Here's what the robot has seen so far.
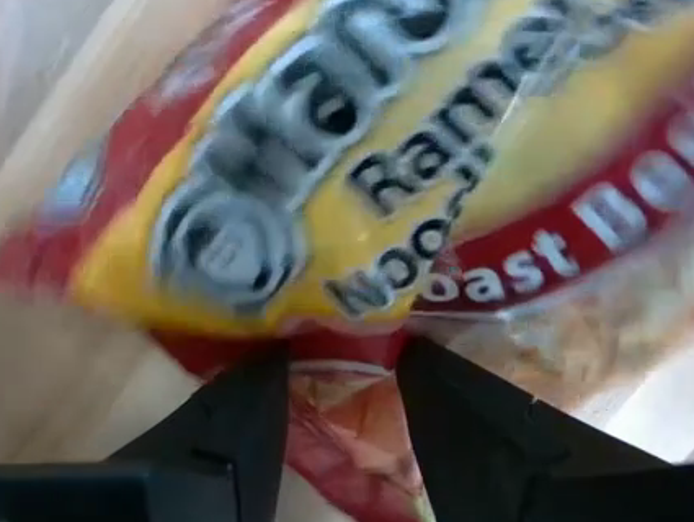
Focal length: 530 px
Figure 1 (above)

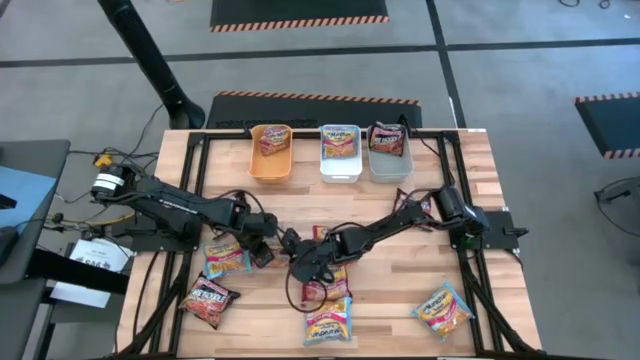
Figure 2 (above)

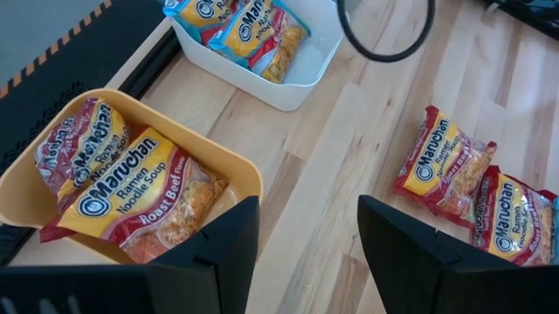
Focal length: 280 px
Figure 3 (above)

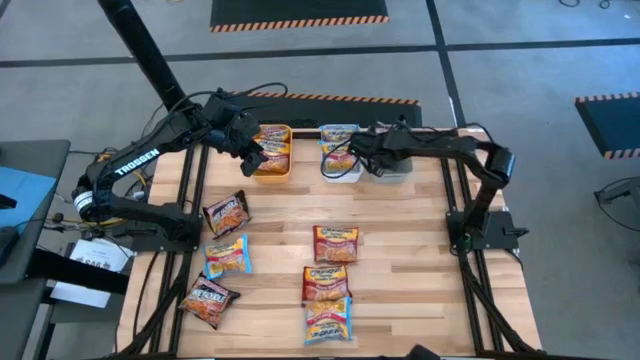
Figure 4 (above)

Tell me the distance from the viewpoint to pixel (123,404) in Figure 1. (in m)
0.110 metres
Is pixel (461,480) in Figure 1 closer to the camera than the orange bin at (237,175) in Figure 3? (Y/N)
Y
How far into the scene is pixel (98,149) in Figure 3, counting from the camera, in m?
0.261 metres
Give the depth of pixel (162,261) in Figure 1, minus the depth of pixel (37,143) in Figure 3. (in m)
-0.159 metres
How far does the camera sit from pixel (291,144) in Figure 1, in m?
0.080 metres
